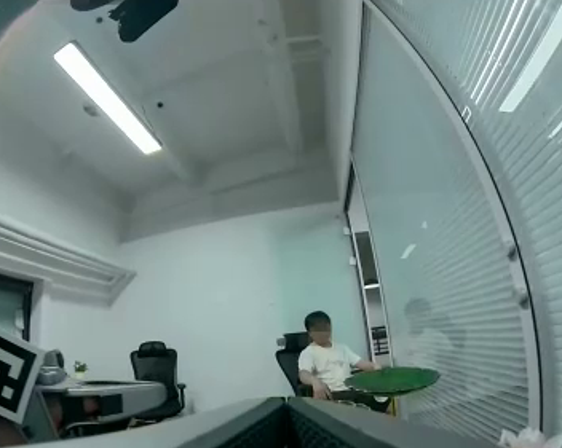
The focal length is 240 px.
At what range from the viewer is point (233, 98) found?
2607 millimetres

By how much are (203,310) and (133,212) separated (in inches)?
78.54

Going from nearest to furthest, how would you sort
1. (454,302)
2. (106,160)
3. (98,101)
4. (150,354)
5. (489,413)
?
(489,413), (454,302), (98,101), (150,354), (106,160)

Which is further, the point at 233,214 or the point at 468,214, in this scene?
the point at 233,214

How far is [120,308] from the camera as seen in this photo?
279.7 cm

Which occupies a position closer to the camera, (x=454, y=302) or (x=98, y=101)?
(x=454, y=302)

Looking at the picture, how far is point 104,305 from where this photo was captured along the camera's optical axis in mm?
2789

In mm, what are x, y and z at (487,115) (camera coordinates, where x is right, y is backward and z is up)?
(448, -436, 266)

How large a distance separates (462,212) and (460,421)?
0.653m

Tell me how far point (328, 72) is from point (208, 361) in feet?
10.464

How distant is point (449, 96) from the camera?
0.554 m

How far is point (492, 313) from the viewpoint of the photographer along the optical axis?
43.9 centimetres

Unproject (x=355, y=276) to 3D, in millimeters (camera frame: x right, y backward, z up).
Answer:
(770, -2386, -526)

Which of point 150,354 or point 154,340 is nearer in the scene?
point 150,354

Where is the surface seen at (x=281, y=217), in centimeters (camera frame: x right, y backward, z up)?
(1.0, -283.8, 7.7)

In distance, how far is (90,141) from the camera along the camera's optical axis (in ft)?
8.404

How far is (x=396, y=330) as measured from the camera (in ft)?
3.798

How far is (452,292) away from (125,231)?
390.4 centimetres

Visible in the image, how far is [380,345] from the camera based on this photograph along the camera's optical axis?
210.5 centimetres

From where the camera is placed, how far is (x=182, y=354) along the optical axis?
2.390m

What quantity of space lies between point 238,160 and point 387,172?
2.555 metres

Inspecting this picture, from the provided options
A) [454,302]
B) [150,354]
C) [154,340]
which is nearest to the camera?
[454,302]

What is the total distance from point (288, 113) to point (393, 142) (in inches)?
76.44
